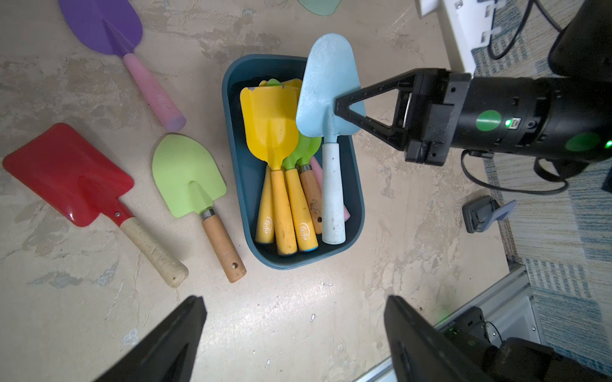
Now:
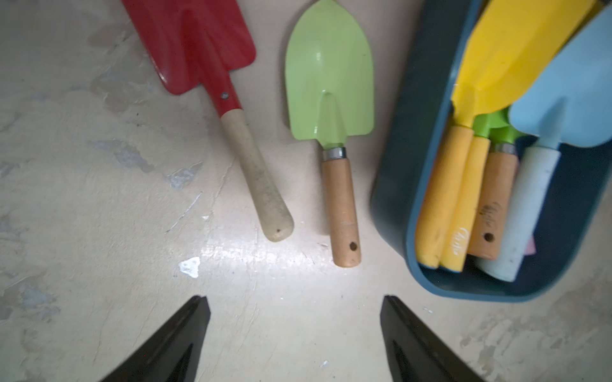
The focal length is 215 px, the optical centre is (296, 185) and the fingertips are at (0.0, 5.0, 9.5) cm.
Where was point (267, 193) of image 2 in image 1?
[161, 259]
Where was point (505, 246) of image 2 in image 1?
[326, 220]
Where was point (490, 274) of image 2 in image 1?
[327, 242]
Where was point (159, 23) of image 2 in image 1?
[61, 191]
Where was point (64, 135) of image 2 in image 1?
[8, 287]
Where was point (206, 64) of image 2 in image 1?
[101, 200]
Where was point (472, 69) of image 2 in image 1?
[265, 139]
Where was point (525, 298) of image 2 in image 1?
[348, 246]
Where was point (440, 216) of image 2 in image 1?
[280, 222]
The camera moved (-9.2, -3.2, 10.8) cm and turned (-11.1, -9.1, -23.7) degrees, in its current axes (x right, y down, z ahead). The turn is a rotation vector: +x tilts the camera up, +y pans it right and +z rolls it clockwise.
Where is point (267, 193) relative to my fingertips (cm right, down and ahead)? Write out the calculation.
In image 1: (161, 259)
Lens distortion: small
Corrected for the turn = (161, 259) rotated by (11.1, 9.1, 23.7) degrees = (198, 165)
Shift in x = 198 - 267 = -69 px
Pixels from centre = 198 - 296 = -98 px
Depth = (focal length * move right - pixels from centre * move ahead) / shift = (215 * (-9.2) - (-98) * 10.8) / (-69) = (-1978 - (-1058.4)) / (-69) = -919.6 / (-69) = 13.3 cm
Right of the camera = (x - centre x) * depth / focal length = (267 - 296) * 13.3 / 215 = -1.8 cm
Down from the camera = (y - centre y) * depth / focal length = (193 - 185) * 13.3 / 215 = 0.5 cm
From the fingertips = (right, down, depth) - fingertips = (-1.8, 0.5, 13.3) - (0.0, 5.0, 9.5) = (-1.8, -4.5, 3.8) cm
Between the fingers? no
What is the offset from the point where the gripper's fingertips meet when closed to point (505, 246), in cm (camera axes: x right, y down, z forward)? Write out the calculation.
In image 1: (326, 220)
Lens distortion: small
Corrected for the turn = (326, 220) rotated by (11.1, 9.1, 23.7) degrees = (352, 196)
Shift in x = 352 - 505 = -153 px
Pixels from centre = 352 - 296 = 56 px
Depth = (focal length * move right - pixels from centre * move ahead) / shift = (215 * (-9.2) - 56 * 10.8) / (-153) = (-1978 - 604.8) / (-153) = -2582.8 / (-153) = 16.9 cm
Right of the camera ≈ 16.6 cm
Down from the camera ≈ 4.6 cm
From the fingertips = (right, down, depth) - fingertips = (16.6, 4.6, 16.9) - (0.0, 5.0, 9.5) = (16.6, -0.4, 7.4) cm
Between the fingers? no
